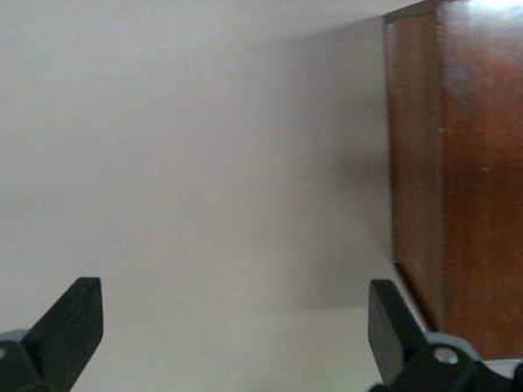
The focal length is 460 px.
Test item: indicate whether the wooden box near column 511, row 85 is located left or right of the gripper. Format: JSON
Answer: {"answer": "right"}
Tell me whether the jaws would still fall short of the wooden box near column 511, row 85 once pushed 50 cm along their axis. Format: JSON
Answer: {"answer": false}
In the gripper's frame of reference, is the wooden box near column 511, row 85 up or down from the jaws' axis, and how much? I need it in cm. Format: JSON Positive means down.
Answer: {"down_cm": -8.2}
